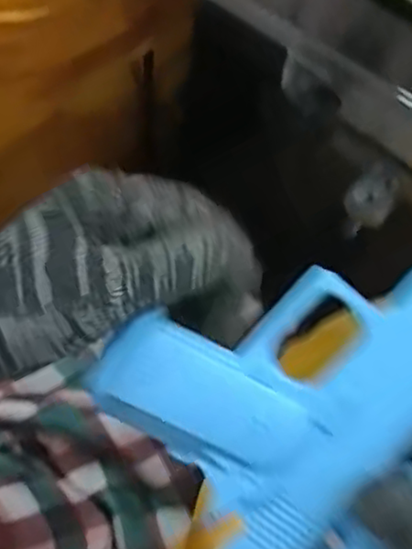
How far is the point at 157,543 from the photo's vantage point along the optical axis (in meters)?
0.433

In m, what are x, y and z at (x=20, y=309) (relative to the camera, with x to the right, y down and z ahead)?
(-0.066, 0.012, 0.244)

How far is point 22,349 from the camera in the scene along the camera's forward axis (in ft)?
0.825

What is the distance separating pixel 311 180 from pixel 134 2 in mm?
420

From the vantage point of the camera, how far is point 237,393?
25.8 cm

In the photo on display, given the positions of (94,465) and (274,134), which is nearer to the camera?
(94,465)

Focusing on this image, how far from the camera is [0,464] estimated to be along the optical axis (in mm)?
434

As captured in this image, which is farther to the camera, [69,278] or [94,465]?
[94,465]

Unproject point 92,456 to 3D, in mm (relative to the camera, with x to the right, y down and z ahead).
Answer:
(-73, 115, 452)

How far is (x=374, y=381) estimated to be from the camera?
24.8 cm

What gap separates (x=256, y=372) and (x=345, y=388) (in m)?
0.033

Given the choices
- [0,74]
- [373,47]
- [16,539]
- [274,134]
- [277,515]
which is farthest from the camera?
[274,134]

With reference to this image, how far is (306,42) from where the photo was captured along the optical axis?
0.335m

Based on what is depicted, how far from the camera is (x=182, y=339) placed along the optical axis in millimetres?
268

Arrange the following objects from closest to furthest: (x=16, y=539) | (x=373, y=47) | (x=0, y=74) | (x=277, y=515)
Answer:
(x=277, y=515)
(x=373, y=47)
(x=16, y=539)
(x=0, y=74)

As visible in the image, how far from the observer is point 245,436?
0.827 feet

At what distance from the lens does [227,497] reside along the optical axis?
249mm

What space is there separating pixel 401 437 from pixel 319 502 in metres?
0.035

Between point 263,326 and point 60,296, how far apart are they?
0.258 feet

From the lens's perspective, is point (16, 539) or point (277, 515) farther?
point (16, 539)

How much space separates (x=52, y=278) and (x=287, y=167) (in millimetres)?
670

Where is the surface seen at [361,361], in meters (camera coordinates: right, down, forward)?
(0.055, 0.030, 0.252)

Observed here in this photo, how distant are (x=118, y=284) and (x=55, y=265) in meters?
0.024
